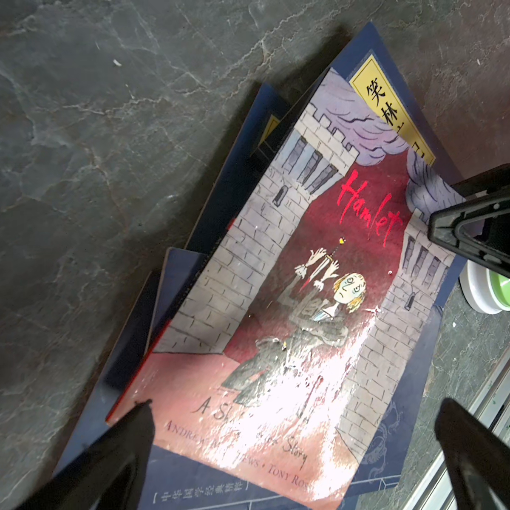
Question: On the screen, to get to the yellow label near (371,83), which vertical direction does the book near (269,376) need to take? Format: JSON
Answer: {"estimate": "up"}

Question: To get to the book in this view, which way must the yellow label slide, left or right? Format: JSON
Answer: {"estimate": "left"}

